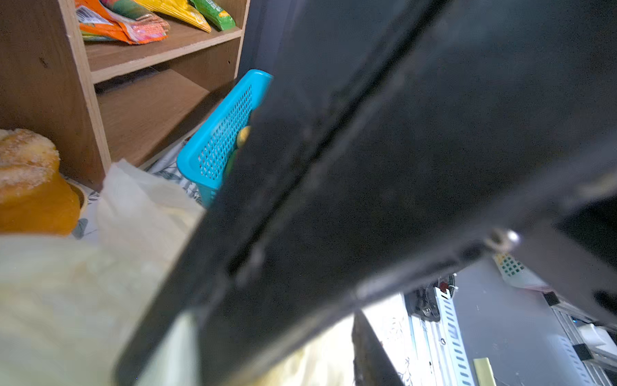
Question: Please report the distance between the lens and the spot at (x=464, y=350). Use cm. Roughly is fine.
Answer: 41 centimeters

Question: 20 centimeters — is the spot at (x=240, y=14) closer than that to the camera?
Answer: no

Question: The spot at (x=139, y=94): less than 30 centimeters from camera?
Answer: no

